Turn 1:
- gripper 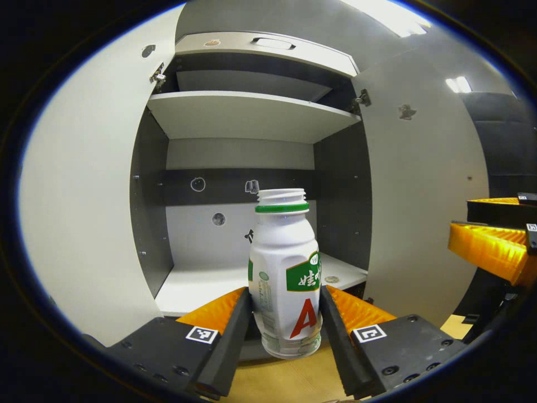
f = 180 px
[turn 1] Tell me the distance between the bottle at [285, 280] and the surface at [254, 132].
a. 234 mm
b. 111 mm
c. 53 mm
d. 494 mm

d.

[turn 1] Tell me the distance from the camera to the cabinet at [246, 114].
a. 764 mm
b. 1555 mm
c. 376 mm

c.

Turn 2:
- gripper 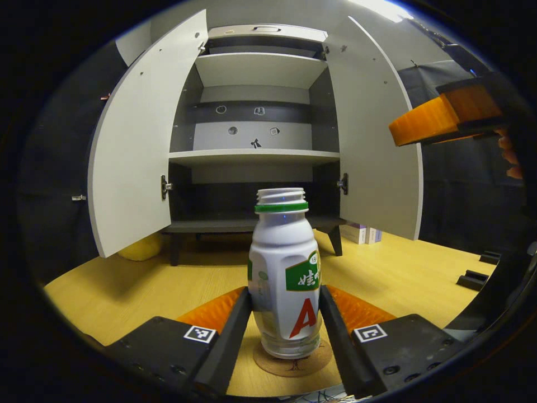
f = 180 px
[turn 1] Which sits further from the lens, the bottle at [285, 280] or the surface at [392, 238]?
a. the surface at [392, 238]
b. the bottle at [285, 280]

a.

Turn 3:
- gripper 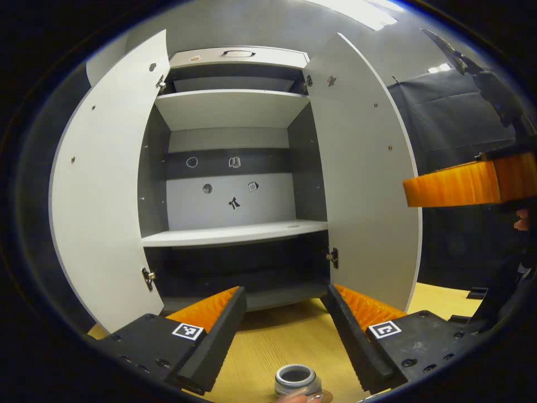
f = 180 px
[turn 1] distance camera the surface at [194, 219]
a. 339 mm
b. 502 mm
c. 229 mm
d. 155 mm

b.

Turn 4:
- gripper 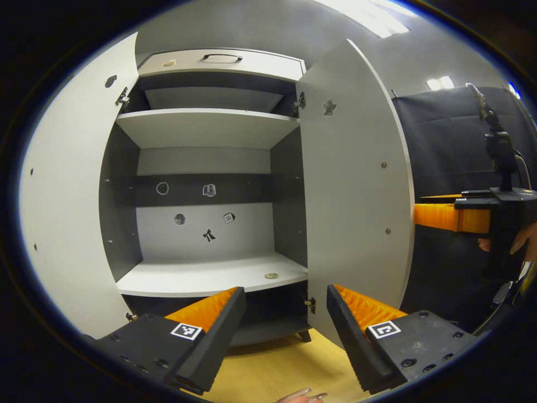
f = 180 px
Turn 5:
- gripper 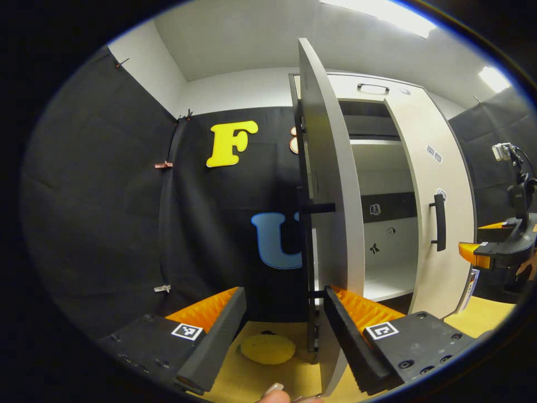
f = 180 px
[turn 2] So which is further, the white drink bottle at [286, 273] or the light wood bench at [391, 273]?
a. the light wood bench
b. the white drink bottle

a.

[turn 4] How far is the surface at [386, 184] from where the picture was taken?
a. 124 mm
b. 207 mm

b.

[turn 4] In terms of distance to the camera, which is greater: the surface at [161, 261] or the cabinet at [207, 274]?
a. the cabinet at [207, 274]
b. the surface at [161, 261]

b.

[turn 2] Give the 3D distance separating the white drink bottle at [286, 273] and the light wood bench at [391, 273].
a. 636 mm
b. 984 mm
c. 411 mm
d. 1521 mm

c.

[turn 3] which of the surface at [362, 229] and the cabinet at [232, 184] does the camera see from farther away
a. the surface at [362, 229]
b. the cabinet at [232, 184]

b.

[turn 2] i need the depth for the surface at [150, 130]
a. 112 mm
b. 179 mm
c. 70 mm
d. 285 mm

d.

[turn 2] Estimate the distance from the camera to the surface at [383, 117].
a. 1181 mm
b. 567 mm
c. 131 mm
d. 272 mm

d.

